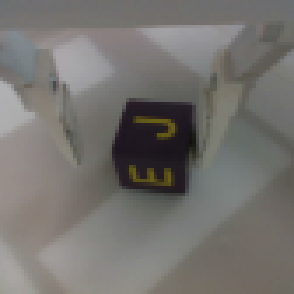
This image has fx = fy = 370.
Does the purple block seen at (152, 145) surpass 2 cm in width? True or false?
True
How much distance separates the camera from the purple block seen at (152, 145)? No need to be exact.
That's 18 cm.
